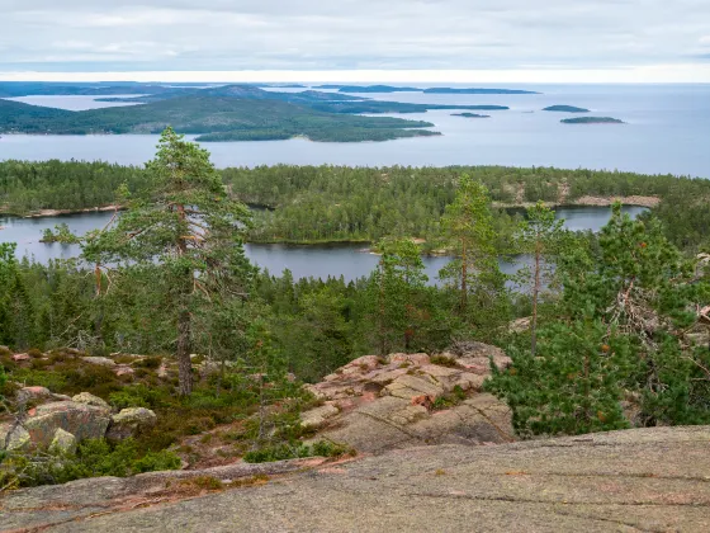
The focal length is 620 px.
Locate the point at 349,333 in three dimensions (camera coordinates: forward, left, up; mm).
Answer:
(48720, 453, -5256)

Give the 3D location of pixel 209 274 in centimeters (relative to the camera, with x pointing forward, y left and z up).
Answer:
(2528, 594, -34)

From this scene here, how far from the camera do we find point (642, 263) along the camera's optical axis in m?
16.6

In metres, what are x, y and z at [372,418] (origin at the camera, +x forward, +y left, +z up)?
(21.01, -0.58, -5.16)

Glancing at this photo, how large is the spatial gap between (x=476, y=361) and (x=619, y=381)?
14.8 m

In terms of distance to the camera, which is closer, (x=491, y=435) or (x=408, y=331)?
(x=491, y=435)

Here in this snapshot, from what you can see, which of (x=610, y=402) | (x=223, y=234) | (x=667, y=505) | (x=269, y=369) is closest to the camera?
(x=667, y=505)

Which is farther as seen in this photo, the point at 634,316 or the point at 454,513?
the point at 634,316

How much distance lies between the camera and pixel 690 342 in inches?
642

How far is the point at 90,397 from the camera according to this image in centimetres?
2409

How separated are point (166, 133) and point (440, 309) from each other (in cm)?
1770

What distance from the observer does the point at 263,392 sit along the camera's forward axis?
60.0 ft

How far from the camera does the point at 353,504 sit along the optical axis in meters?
9.84

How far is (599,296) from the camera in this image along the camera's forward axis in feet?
54.6

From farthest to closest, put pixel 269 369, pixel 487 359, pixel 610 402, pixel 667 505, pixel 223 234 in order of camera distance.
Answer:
pixel 487 359 → pixel 223 234 → pixel 269 369 → pixel 610 402 → pixel 667 505

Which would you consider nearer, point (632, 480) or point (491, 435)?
point (632, 480)

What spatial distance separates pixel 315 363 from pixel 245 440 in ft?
73.8

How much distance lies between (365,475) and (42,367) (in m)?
23.0

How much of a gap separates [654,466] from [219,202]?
1897cm

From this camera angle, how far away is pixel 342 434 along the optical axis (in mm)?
19845

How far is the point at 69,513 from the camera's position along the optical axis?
34.0 ft

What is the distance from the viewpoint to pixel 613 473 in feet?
34.1

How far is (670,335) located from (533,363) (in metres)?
3.49
